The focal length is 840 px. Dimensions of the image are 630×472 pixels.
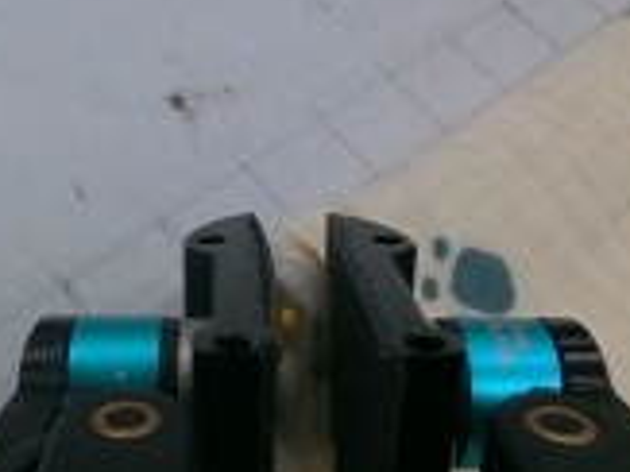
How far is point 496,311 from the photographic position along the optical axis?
10.8cm

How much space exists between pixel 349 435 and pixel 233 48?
9.6cm

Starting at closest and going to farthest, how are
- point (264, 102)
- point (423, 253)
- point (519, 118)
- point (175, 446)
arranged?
point (175, 446)
point (423, 253)
point (519, 118)
point (264, 102)

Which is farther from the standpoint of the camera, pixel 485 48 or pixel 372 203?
pixel 485 48

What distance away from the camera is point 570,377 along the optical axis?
82 millimetres

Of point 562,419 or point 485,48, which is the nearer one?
point 562,419

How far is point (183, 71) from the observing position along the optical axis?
0.157m

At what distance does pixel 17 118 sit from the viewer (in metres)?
0.142

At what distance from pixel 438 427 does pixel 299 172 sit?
82 mm

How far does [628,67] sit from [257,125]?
2.58 inches

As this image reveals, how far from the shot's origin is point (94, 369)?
7.9 cm

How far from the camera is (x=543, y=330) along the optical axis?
85 mm

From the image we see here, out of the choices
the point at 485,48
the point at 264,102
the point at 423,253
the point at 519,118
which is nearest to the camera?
the point at 423,253

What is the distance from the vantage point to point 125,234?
0.136 meters

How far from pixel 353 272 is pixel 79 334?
1.16 inches

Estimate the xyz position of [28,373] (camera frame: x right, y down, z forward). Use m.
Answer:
(-0.028, 0.013, 0.079)

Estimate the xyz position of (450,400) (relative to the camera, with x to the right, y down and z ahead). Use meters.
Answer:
(0.012, 0.015, 0.077)

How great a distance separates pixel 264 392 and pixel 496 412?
20mm

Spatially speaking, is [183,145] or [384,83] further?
[384,83]

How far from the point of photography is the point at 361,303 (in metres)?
0.086

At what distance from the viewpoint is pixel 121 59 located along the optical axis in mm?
155

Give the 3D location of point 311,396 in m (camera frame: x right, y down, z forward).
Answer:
(-0.001, 0.019, 0.099)

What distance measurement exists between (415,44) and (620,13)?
5.5 centimetres
